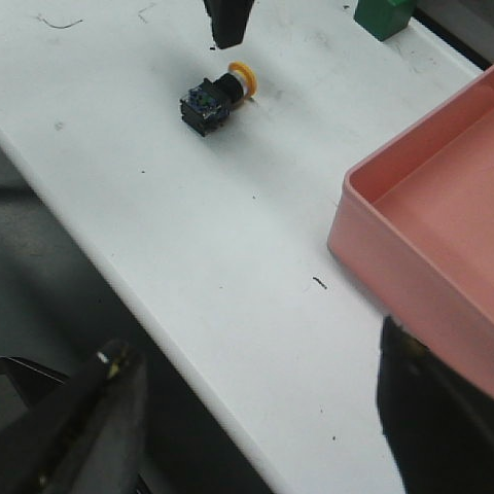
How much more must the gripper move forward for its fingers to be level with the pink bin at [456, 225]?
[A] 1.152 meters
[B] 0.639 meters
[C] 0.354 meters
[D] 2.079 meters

C

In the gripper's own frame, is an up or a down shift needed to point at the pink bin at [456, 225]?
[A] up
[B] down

B

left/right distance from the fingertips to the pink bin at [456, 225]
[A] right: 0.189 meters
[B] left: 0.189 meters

A

